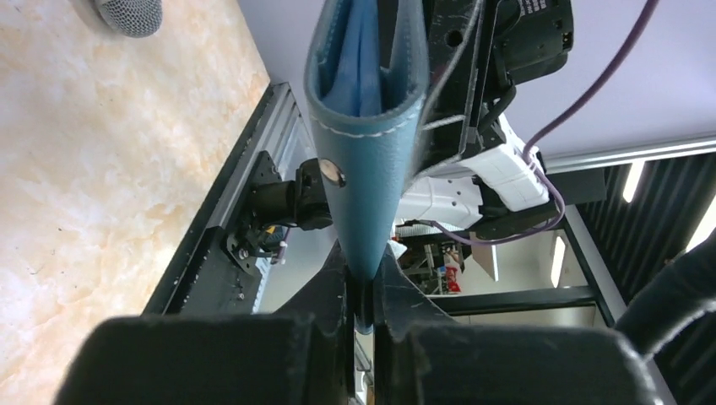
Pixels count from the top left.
- point (x=302, y=22) distance to camera (millimetres): 631
- depth reading for point (x=415, y=300) (millimetres): 87
- excess range of point (x=600, y=256) relative to point (x=647, y=174) (millimetres): 768
